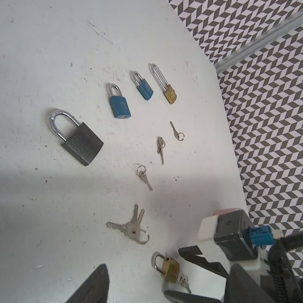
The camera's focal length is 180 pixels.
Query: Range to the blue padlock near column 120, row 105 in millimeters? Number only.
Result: 231
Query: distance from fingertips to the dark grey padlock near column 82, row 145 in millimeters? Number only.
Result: 135
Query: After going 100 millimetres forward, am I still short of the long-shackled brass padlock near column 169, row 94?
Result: Yes
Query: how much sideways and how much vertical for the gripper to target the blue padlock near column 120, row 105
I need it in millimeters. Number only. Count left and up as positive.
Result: (57, 56)
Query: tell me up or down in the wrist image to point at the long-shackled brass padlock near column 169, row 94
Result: up
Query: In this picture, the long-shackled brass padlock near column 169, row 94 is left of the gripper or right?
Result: right
